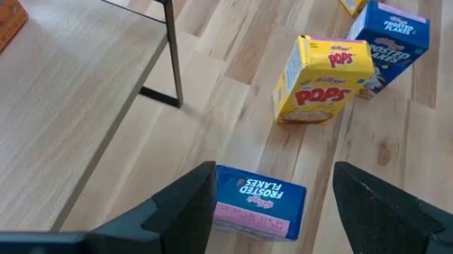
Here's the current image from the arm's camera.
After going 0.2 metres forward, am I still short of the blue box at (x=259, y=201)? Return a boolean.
False
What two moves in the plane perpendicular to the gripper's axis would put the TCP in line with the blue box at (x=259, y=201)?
Left: 0.005 metres / down: 0.069 metres
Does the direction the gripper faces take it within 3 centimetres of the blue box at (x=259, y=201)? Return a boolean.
False
